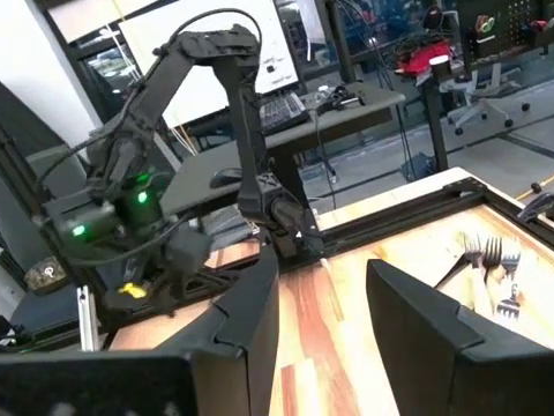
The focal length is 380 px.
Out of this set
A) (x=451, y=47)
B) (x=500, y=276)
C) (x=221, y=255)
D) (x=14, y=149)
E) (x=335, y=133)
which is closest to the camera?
(x=500, y=276)

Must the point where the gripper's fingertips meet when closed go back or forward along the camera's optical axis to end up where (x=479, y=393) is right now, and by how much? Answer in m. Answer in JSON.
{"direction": "back", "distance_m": 0.056}

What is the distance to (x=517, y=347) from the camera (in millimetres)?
58

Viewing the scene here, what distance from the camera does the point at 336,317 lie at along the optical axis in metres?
0.541

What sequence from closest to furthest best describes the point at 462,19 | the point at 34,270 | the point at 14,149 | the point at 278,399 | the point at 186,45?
the point at 278,399 → the point at 186,45 → the point at 14,149 → the point at 34,270 → the point at 462,19

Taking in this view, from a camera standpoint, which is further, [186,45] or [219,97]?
[219,97]

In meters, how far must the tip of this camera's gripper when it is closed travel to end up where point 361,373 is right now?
0.386

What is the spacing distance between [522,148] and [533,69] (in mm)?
1297

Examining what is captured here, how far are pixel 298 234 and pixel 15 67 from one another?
10.920 feet

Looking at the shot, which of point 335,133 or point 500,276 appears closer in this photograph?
point 500,276

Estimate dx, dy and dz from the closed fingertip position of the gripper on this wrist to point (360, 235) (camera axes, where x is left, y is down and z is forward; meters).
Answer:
(-0.142, 0.033, 0.589)

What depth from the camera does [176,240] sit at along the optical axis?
510 mm

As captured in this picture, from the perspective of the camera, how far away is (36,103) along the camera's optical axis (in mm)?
3100

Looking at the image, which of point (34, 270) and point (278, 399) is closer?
point (278, 399)

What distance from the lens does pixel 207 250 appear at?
1.723ft

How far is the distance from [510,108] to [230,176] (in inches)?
129.81

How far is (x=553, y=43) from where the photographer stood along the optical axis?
196.9cm

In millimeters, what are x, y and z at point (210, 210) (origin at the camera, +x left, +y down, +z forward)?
(189, 8, 1091)

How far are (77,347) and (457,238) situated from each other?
71.7 cm

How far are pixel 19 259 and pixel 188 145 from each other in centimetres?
165.6

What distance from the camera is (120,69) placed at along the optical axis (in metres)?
3.403

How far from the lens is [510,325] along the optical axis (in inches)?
16.26

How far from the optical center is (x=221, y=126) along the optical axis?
3.340m

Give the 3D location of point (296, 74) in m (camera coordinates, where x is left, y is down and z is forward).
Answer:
(-0.162, -1.107, 3.095)

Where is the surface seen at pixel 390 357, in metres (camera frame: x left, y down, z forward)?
(-0.027, 0.035, 0.085)

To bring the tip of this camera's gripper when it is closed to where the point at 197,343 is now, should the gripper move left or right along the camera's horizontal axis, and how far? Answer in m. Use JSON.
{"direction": "left", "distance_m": 0.029}

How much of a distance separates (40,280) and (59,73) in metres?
2.110
